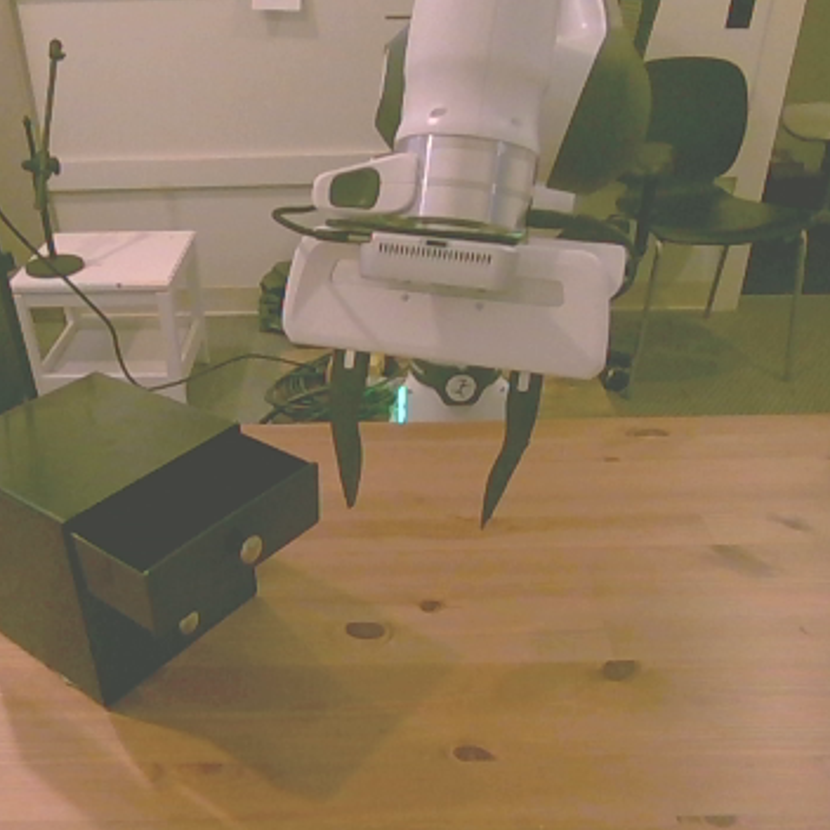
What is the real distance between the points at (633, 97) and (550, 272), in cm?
15.0
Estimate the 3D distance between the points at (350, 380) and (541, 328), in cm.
12.2
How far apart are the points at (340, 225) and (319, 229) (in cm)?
1.4
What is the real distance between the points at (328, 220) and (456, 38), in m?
0.122
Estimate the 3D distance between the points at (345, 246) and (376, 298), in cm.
3.7
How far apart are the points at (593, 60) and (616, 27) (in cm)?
6.0
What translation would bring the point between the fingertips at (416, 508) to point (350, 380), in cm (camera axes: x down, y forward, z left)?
-8.1, -1.2, 4.3
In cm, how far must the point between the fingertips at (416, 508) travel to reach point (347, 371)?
9.9
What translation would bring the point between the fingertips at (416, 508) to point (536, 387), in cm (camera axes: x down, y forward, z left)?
-7.3, -4.0, -6.9
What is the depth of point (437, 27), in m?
0.518
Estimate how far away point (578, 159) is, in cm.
60.8
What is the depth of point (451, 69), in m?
0.516
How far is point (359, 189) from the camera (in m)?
0.547
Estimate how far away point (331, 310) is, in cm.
57.6
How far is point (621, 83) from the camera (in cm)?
58.9
